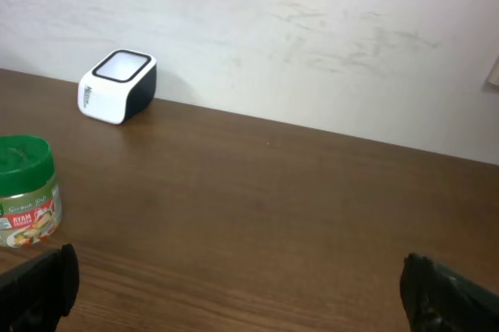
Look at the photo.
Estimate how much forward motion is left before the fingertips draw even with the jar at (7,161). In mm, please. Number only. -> 166
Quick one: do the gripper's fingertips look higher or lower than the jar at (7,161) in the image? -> lower
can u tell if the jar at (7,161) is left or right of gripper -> left
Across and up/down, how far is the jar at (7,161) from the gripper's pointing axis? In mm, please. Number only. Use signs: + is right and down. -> (-186, 48)
